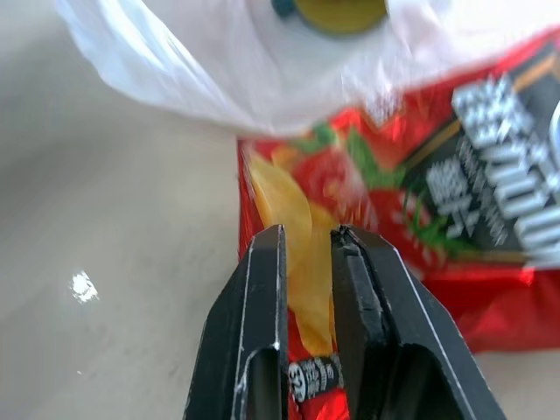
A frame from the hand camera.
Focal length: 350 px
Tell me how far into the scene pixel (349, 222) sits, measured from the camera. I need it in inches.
5 in
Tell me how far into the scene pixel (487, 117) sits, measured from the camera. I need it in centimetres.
11 cm
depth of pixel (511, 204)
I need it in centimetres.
10 cm
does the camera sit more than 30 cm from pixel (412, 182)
no
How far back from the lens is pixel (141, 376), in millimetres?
155 mm
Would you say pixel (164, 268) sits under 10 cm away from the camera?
no
